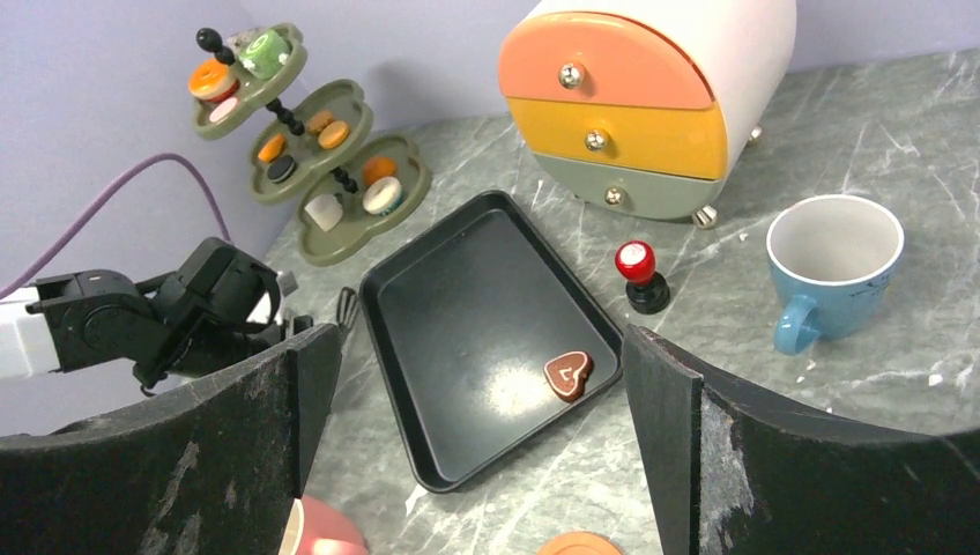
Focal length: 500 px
- If a pan meant to centre the blue cup went the wrong way, which edge of the view would the blue cup drift toward, left or right?
= right
- Which vertical rule-of-thirds line is the blue cup nearer to: left or right?
= right
